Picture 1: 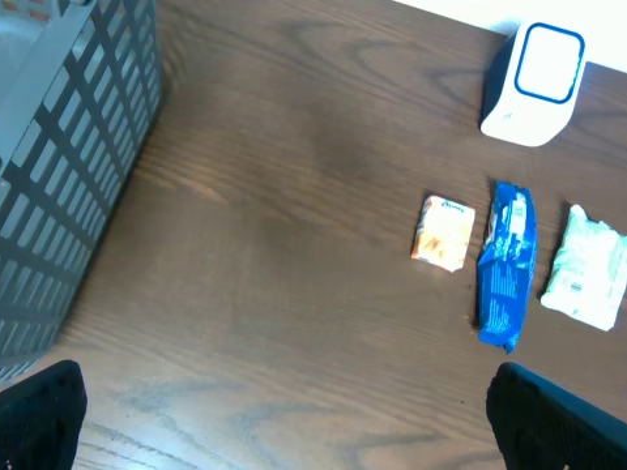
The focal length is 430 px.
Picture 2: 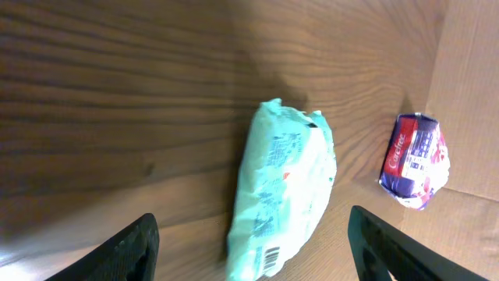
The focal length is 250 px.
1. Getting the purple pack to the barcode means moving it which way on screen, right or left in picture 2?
left
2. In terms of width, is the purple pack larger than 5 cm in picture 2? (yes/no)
Yes.
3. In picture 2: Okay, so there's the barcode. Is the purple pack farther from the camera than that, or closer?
farther
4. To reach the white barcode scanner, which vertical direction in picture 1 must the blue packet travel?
up
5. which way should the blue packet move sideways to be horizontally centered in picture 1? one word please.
left
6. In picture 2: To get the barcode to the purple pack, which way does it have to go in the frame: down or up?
up
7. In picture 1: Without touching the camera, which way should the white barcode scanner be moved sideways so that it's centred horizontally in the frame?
left
